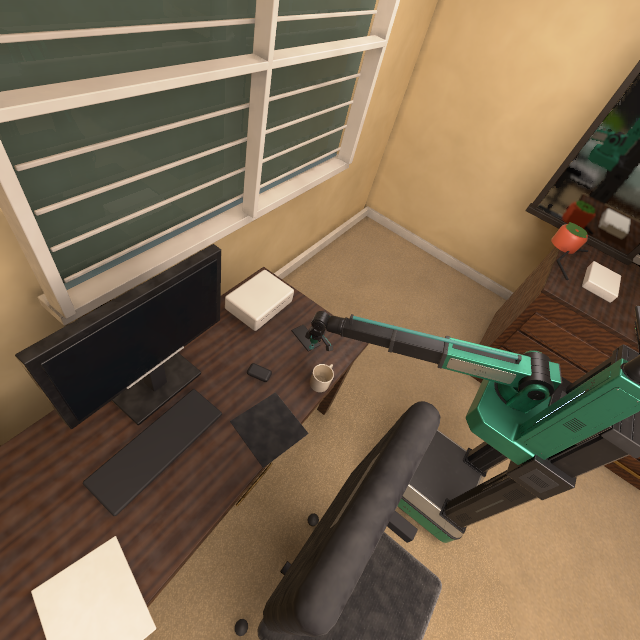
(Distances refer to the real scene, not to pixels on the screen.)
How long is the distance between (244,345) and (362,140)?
6.888ft

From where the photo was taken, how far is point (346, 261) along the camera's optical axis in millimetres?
3366

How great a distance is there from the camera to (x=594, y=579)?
2.089 m

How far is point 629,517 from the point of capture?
2.376m

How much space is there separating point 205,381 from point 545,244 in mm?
2945

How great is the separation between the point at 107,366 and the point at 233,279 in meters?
1.508

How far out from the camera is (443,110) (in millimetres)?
2968

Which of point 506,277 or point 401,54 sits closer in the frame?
point 401,54

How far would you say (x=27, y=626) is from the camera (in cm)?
96.9

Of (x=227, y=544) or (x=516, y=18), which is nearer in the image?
(x=227, y=544)

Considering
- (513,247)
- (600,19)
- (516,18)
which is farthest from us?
(513,247)

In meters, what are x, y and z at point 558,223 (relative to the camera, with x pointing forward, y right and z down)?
(2.625, 1.687, -0.683)

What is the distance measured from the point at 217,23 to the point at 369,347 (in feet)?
6.854

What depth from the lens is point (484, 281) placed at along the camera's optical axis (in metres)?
3.537

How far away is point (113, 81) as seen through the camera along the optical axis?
3.384 ft

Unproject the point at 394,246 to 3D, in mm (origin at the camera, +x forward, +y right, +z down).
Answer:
(3670, 737, -727)

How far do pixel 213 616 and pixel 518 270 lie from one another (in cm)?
331.1

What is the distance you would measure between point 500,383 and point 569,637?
157.1 cm

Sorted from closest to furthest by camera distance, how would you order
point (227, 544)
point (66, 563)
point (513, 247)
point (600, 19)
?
point (66, 563), point (227, 544), point (600, 19), point (513, 247)

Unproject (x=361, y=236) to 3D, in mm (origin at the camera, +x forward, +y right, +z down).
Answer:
(3656, 409, -823)

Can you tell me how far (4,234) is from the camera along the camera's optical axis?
118.6 cm

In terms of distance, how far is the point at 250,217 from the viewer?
1959mm
